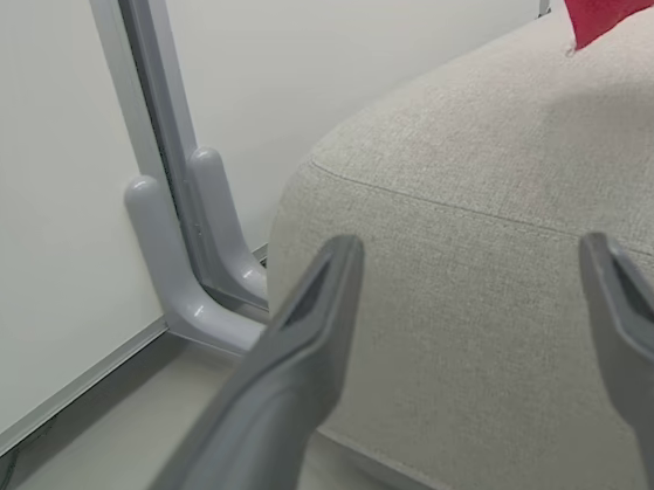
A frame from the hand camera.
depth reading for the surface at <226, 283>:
30 inches
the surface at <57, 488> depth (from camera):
25 inches
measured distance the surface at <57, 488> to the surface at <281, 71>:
20 inches
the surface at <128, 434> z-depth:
27 inches
